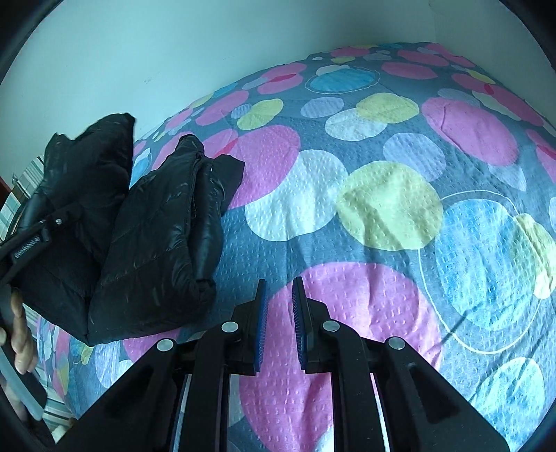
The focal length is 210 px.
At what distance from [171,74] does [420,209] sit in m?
0.820

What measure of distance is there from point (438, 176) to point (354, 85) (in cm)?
26.7

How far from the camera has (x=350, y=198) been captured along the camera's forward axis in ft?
0.608

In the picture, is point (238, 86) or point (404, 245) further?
point (238, 86)

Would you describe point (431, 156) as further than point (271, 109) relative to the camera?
No

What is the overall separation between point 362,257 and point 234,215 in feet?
0.481

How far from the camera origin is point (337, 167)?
21.2cm

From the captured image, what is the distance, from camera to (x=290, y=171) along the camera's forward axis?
239 mm

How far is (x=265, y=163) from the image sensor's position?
266 mm

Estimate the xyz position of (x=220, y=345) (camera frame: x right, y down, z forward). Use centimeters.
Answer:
(-2.1, 3.9, 6.4)

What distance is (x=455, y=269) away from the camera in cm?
11.3

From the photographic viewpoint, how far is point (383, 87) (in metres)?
0.280

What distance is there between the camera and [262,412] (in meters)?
0.108

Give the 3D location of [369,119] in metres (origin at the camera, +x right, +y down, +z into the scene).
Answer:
(0.118, -0.152, 0.240)

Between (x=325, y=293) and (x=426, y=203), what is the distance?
4.53 inches

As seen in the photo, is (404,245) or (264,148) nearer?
(404,245)

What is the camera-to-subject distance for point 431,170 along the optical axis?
0.167 meters

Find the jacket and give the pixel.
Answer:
(146,236)
